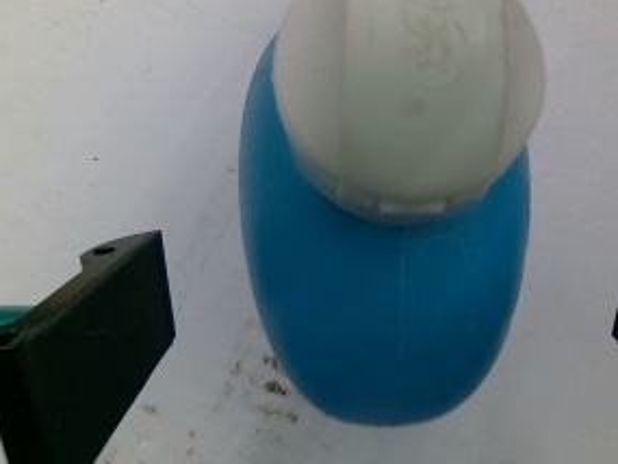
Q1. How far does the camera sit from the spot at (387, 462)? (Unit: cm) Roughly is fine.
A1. 22 cm

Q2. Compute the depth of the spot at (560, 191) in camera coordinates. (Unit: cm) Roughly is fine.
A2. 24 cm

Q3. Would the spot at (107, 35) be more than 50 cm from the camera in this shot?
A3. Nope

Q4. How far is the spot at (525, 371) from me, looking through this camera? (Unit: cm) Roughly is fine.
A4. 22 cm

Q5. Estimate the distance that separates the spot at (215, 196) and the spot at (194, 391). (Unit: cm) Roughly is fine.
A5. 10 cm

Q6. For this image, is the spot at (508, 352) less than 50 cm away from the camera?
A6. Yep

